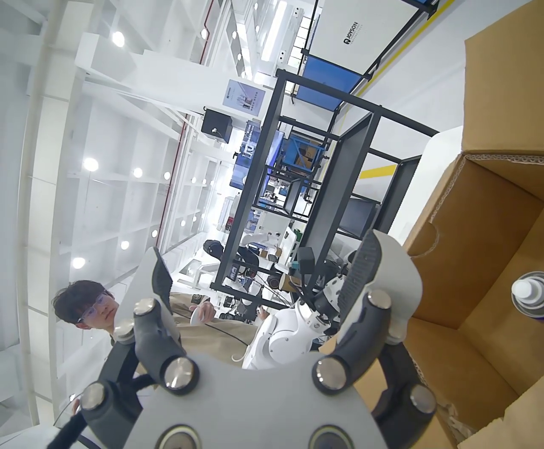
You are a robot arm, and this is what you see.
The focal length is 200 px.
Can you tell how far pixel [437, 84] is from the camera? Tell me briefly.
Answer: The camera is separated from pixel [437, 84] by 1.43 meters.
Please determine how far apart pixel [189, 65] and pixel [358, 152] are. Answer in a sentence.
Answer: Taking depth into account, pixel [189, 65] and pixel [358, 152] are 3.18 meters apart.
What is the true 3D distance from pixel [270, 431] to pixel [449, 72]? Tell me briefly.
Answer: Going straight from pixel [270, 431] to pixel [449, 72] covers 2.19 meters.
For pixel [293, 157] and pixel [358, 152], how much farther from the camera is the first? Tell me briefly.
Answer: Relative to pixel [358, 152], pixel [293, 157] is further back by 2.53 meters.
Estimate the distance from the camera to pixel [189, 65]. Answer in a sentence.
Answer: From the viewpoint of this photo, pixel [189, 65] is 2.75 meters away.
Please tell me whether pixel [449, 72] or pixel [49, 225] is farther from the camera. Answer in a sentence.
Answer: Of pixel [449, 72] and pixel [49, 225], the one with the larger depth is pixel [49, 225].
How far back from the lens is pixel [270, 431]? Answer in a sentence.
Answer: From where the picture was taken, pixel [270, 431] is about 0.05 meters away.
